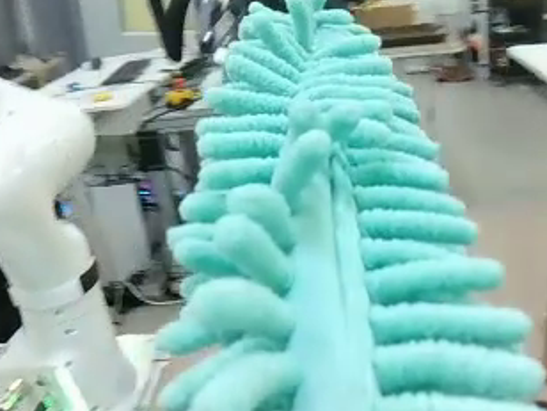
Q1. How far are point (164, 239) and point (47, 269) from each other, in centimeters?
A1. 171.2

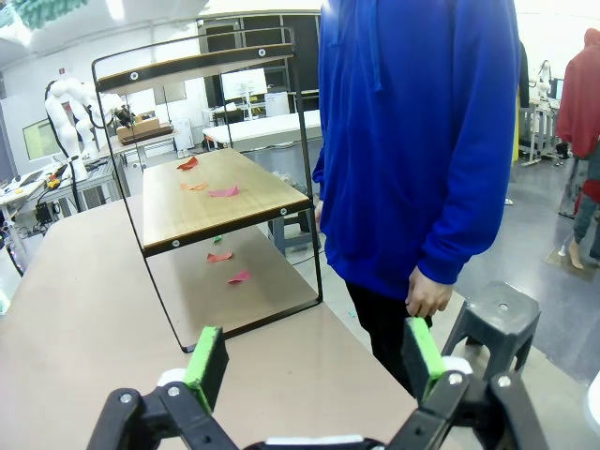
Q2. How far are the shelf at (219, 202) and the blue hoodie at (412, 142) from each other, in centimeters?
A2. 28.1

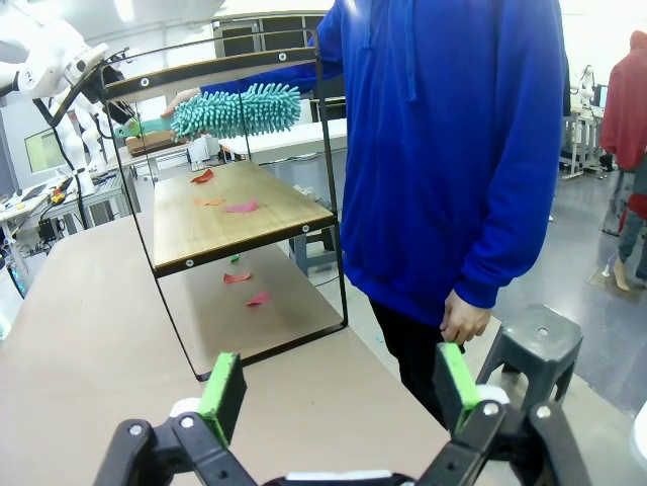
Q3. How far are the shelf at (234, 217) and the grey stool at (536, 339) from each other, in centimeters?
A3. 96.9

